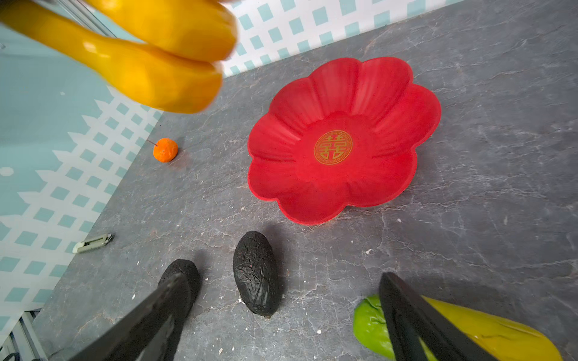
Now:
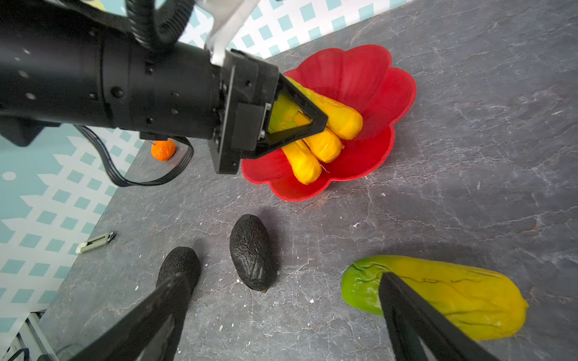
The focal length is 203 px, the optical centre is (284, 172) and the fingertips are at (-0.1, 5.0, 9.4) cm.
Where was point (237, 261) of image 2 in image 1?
[240, 283]
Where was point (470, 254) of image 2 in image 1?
[496, 297]
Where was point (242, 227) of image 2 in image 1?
[247, 246]
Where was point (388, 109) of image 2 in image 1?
[408, 130]
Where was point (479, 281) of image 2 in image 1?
[515, 340]
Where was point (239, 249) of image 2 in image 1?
[243, 271]
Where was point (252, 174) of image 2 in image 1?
[258, 188]
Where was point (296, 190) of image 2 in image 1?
[306, 211]
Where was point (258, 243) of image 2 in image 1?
[263, 266]
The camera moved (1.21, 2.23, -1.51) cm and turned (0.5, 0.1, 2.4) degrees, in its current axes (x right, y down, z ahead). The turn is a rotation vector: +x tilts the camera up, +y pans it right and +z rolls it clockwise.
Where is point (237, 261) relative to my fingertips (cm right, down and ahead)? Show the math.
Same point in image 1: (240, 283)
Lens distortion: small
Without the rotation = (240, 283) rotated by (-0.5, -0.1, -2.4) degrees = (244, 287)
Shift in y = 287 − 261 = 26 px
Pixels from centre = 287 − 172 = 115 px
Depth = (focal length × move down − pixels from centre × move ahead) ÷ shift = (203 × 2.23 − 115 × (-1.51)) ÷ 26 = (452.69 − (-173.65)) ÷ 26 = 626.34 ÷ 26 = 24.1 cm
Right of the camera ≈ -5.6 cm
Down from the camera ≈ 9.9 cm
From the fingertips = (right, down, depth) − fingertips = (-5.6, 9.9, 24.1) − (-0.1, 5.0, 9.4) = (-5.5, 4.9, 14.7) cm
Between the fingers? no
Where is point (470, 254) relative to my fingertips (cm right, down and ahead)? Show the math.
Same point in image 1: (496, 297)
Lens distortion: small
Without the rotation = (496, 297) rotated by (-0.5, -0.1, -2.4) degrees = (501, 290)
Shift in y = 290 − 254 = 36 px
Pixels from centre = 290 − 172 = 118 px
Depth = (focal length × move down − pixels from centre × move ahead) ÷ shift = (203 × 2.23 − 118 × (-1.51)) ÷ 36 = (452.69 − (-178.18)) ÷ 36 = 630.87 ÷ 36 = 17.5 cm
Right of the camera ≈ 16.1 cm
Down from the camera ≈ 6.7 cm
From the fingertips = (right, down, depth) − fingertips = (16.1, 6.7, 17.5) − (-0.1, 5.0, 9.4) = (16.2, 1.7, 8.1) cm
Between the fingers? no
